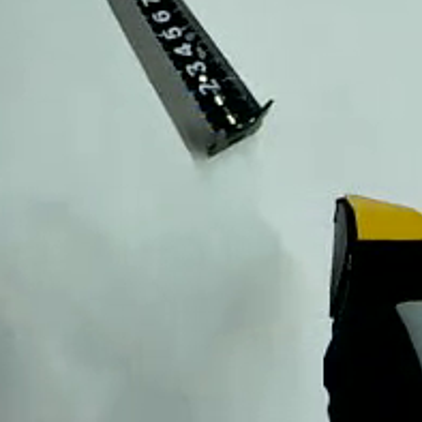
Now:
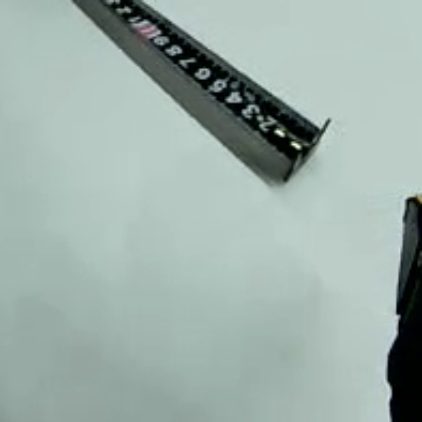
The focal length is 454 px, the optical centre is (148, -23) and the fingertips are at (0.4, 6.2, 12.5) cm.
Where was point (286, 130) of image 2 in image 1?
[226, 100]
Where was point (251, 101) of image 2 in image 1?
[201, 58]
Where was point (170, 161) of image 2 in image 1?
[100, 100]
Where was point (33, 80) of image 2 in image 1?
out of view
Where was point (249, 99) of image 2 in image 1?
[199, 55]
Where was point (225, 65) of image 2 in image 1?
[187, 12]
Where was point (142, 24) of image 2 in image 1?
out of view
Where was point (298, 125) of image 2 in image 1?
[241, 97]
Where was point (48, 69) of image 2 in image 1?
out of view
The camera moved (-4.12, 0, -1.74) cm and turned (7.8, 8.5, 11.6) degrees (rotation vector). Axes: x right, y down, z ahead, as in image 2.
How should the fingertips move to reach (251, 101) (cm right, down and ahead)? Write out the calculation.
Match in image 1: (201, 58)
Lens distortion: small
Without the rotation = (201, 58) rotated by (-7.8, -8.5, -11.6) degrees = (156, 116)
Disparity in x = 156 − 251 = -95 px
Pixels from centre = 156 − 148 = 8 px
Depth = (focal length × move right − pixels from centre × move ahead) / disparity = (454 × (-4.12) − 8 × (-1.74)) / (-95) = (-1870.48 − (-13.92)) / (-95) = -1856.56 / (-95) = 19.5 cm
Right of the camera ≈ 4.6 cm
Down from the camera ≈ 5.6 cm
From the fingertips = (right, down, depth) − fingertips = (4.6, 5.6, 19.5) − (0.4, 6.2, 12.5) = (4.2, -0.6, 7.0) cm
Between the fingers? no
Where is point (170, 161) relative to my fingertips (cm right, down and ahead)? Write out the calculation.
Match in image 1: (100, 100)
Lens distortion: significant, but it mostly cancels in the depth
Without the rotation = (100, 100) rotated by (-7.8, -8.5, -11.6) degrees = (61, 188)
Disparity in x = 61 − 170 = -109 px
Pixels from centre = 61 − 148 = -87 px
Depth = (focal length × move right − pixels from centre × move ahead) / disparity = (454 × (-4.12) − (-87) × (-1.74)) / (-109) = (-1870.48 − 151.38) / (-109) = -2021.86 / (-109) = 18.5 cm
Right of the camera ≈ 0.9 cm
Down from the camera ≈ 8.0 cm
From the fingertips = (right, down, depth) − fingertips = (0.9, 8.0, 18.5) − (0.4, 6.2, 12.5) = (0.5, 1.8, 6.0) cm
Between the fingers? no
